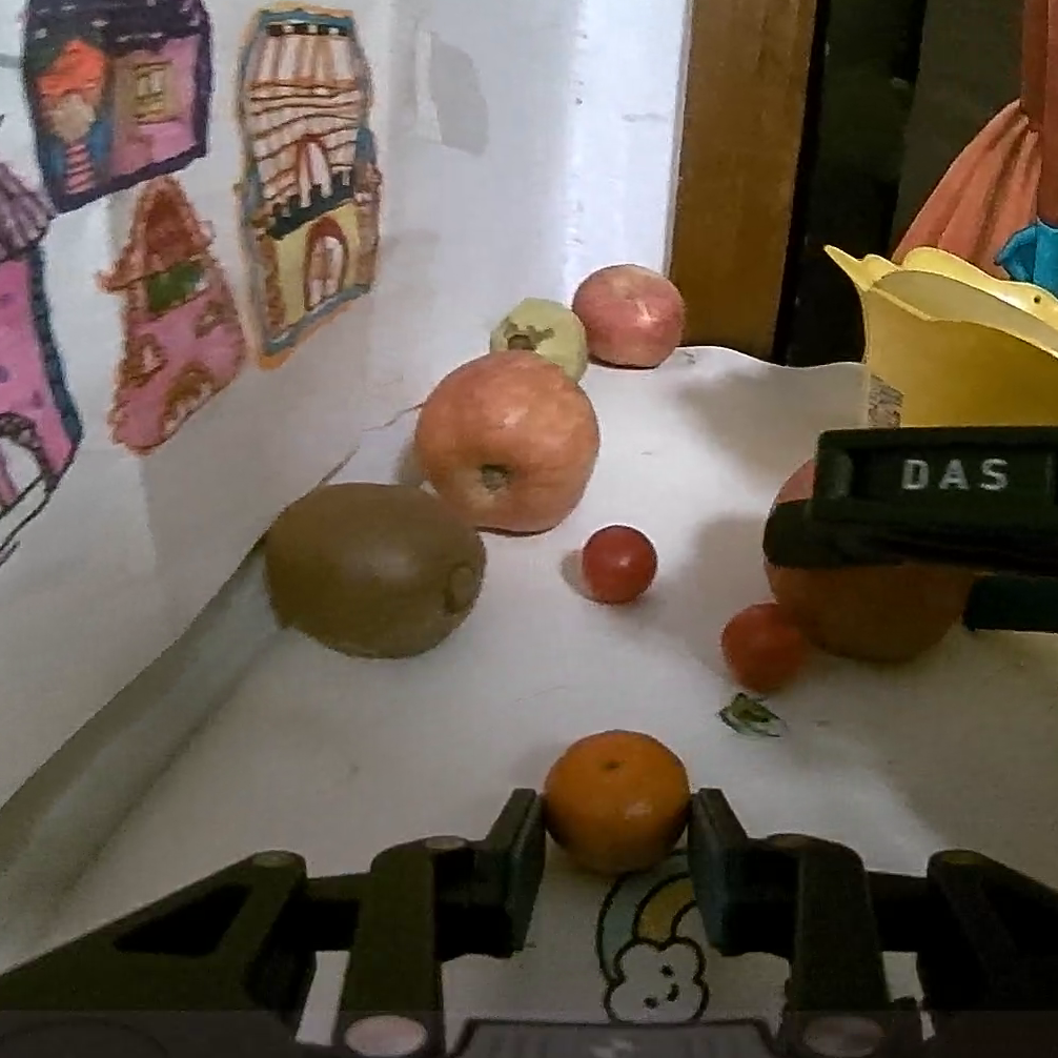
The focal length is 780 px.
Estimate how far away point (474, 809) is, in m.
0.181
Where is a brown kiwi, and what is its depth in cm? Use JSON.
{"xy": [371, 568], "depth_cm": 19.9}
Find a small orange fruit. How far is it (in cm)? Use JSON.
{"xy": [616, 795], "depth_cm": 14.7}
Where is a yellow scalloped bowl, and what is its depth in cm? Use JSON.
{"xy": [973, 349], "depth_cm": 22.0}
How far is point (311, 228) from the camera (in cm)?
19.1
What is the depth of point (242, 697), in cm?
20.1
